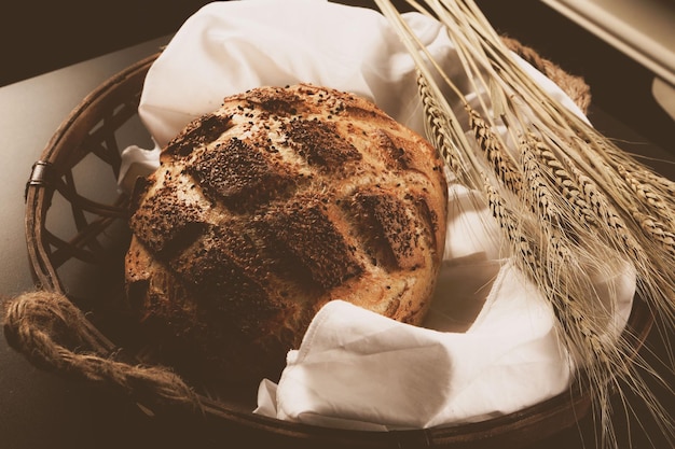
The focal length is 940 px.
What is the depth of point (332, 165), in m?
0.56
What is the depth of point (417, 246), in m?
0.56
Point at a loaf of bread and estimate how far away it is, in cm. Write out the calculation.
Location: (280, 226)
Edges: (129, 302), (434, 151)
Span in pixels = √((434 - 129)² + (302 - 151)²) = 340 px
True span ≈ 20.0 cm
Distance = focal length · true span / span in pixels = 940 · 20.0 / 340 = 55.3 cm
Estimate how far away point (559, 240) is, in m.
0.52
